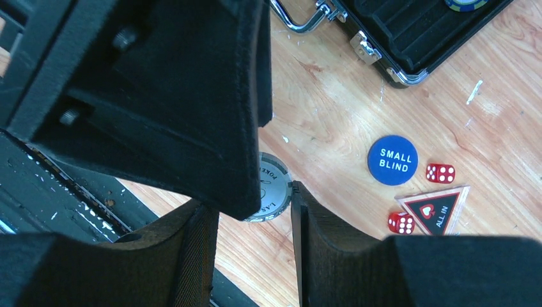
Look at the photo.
> Estimate the blue SMALL BLIND button's real width, not how big it looks in the image.
4.9 centimeters
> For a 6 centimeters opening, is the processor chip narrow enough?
I can't tell, because I don't see any processor chip.
> If I'm looking through this camera, how far away is the grey poker chip?
14.6 centimeters
